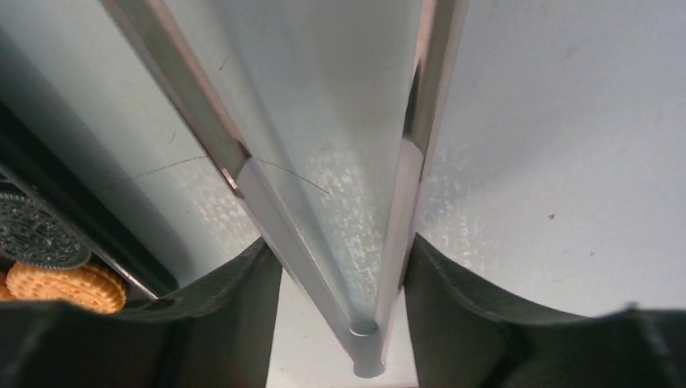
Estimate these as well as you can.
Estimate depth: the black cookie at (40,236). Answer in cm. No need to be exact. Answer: 13
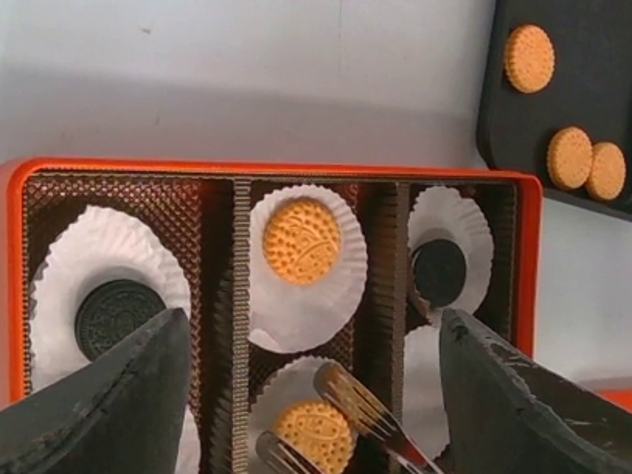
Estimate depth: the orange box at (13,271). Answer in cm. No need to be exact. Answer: 27
